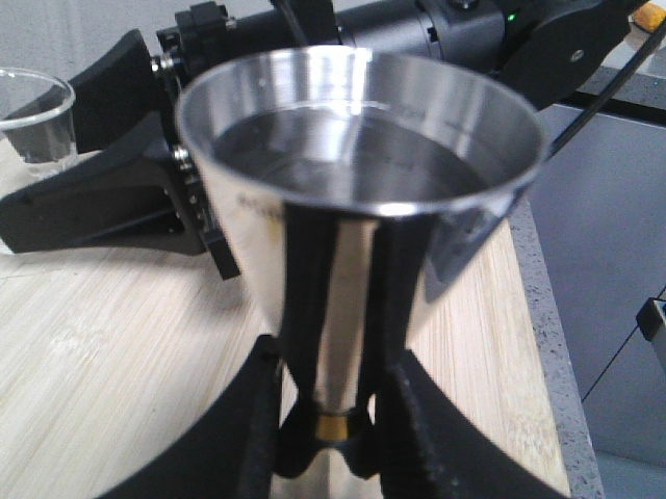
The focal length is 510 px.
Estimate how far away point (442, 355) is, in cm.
21.8
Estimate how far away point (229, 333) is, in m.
0.208
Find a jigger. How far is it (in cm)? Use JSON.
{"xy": [359, 168], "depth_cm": 10.3}
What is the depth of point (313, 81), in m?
0.103
